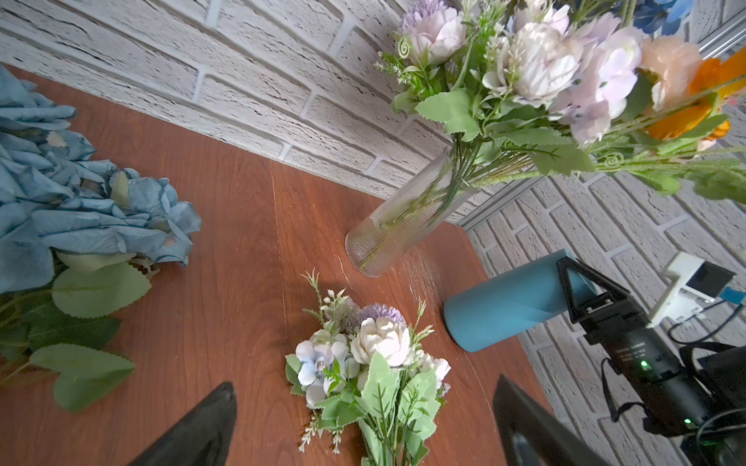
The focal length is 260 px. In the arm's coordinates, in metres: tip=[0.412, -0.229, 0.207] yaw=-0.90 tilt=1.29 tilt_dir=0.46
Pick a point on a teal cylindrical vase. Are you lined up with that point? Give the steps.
Teal cylindrical vase: at (519, 298)
Where the gripper would land if it went straight down: (222, 457)
Gap right in the image ≈ 0.329 m
Gap up in the image ≈ 0.183 m
Image right, in the arm's axes = (cos(yaw), sin(yaw)) = (cos(-0.90), sin(-0.90)) = (0.622, -0.783)
Image up, in the arm's axes = (-sin(yaw), cos(yaw)) = (0.783, 0.622)
Move = gap right × image right + gap up × image up = 0.329 × (0.622, -0.783) + 0.183 × (0.783, 0.622) = (0.348, -0.144) m
Goal = tip + move = (0.412, -0.229) + (0.348, -0.144) = (0.760, -0.373) m
Distance to move = √(0.348² + (-0.144)²) = 0.377 m
Lined up (within 0.02 m)? 0.377 ≥ 0.02, so no
